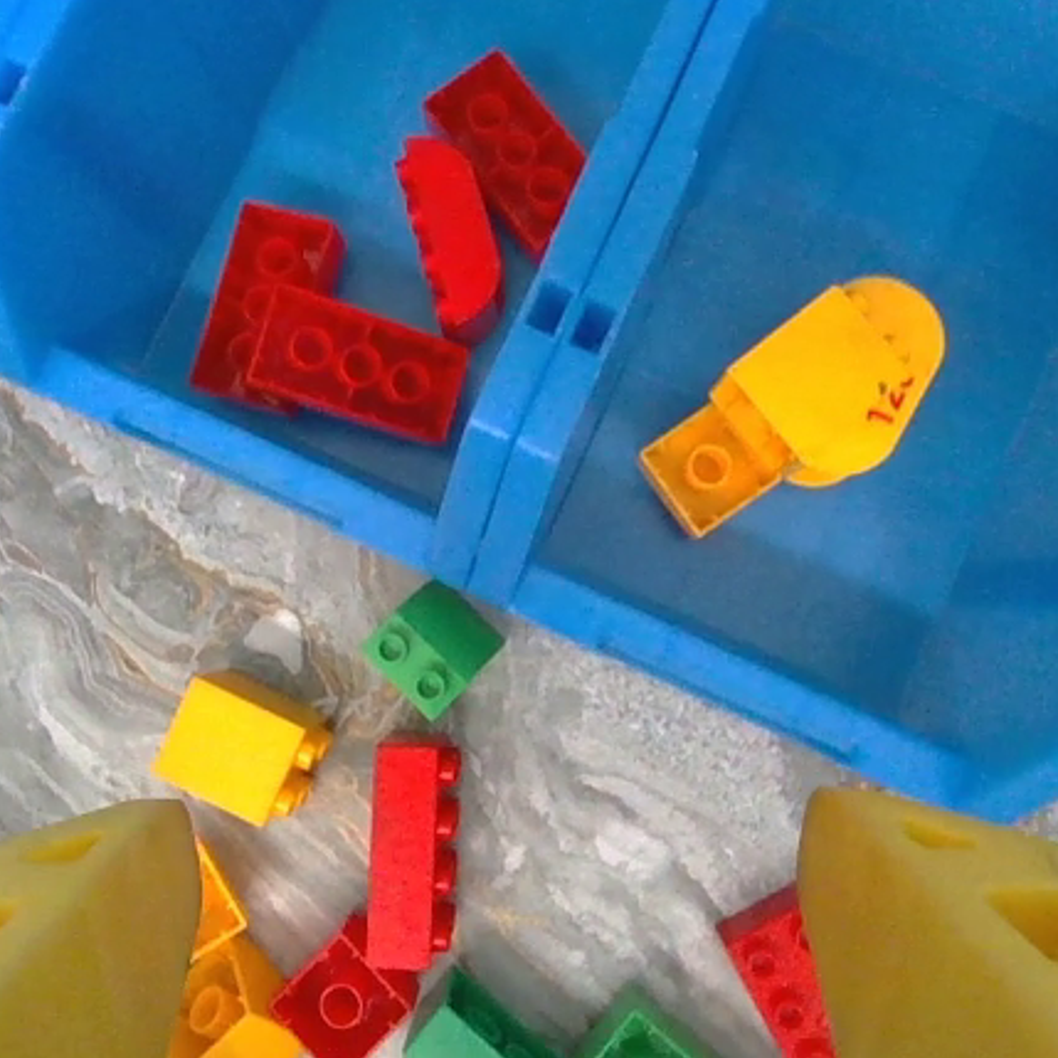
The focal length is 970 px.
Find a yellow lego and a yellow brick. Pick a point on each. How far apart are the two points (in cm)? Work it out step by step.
Yellow lego: pixel (242, 748), depth ≈ 28.7 cm
Yellow brick: pixel (709, 474), depth ≈ 29.7 cm
Gap in the image plane ≈ 16.3 cm
Depth gap = 29.7 - 28.7 = 1.0 cm
Straight-line distance = √(gap in the image plane² + depth gap²) = √(16.3² + 1.0²) = 16.3 cm
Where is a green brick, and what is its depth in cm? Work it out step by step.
Pixel: (432, 642)
Opposite edges: (396, 684), (471, 609)
Span in the image = √((471 - 396)² + (684 - 609)²) = 106 px
Actual span ≈ 3.5 cm
Depth = focal length · actual span / span in the image = 970 · 3.5 / 106 = 32.0 cm
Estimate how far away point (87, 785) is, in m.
0.320
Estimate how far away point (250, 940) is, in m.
0.304
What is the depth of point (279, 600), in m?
0.324
